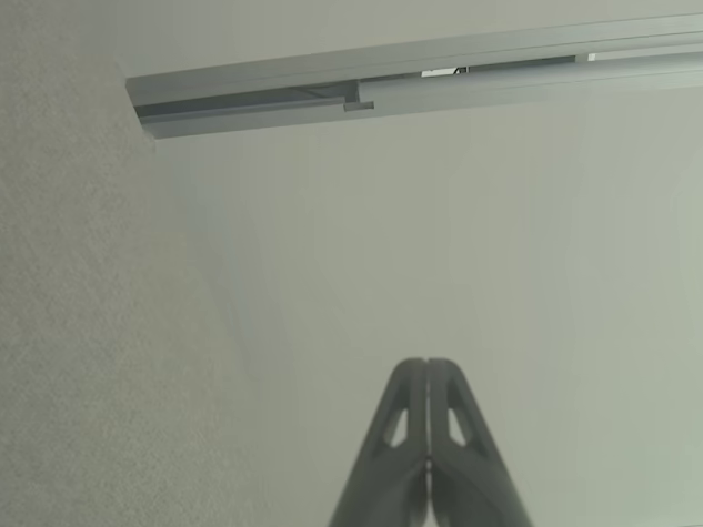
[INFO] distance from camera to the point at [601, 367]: 0.84 m.
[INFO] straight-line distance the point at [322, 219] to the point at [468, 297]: 0.24 m.
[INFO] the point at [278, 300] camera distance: 0.80 m.
